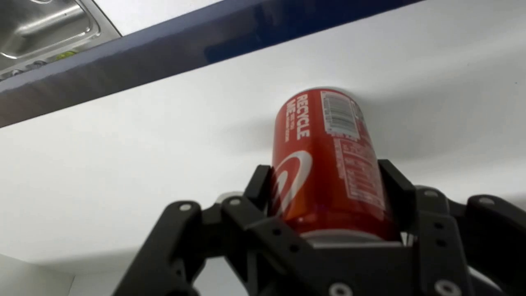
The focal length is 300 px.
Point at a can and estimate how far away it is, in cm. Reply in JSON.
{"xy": [329, 200], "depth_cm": 12.0}
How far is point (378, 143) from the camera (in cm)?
21.6
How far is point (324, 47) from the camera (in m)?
0.157
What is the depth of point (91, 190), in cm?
27.2
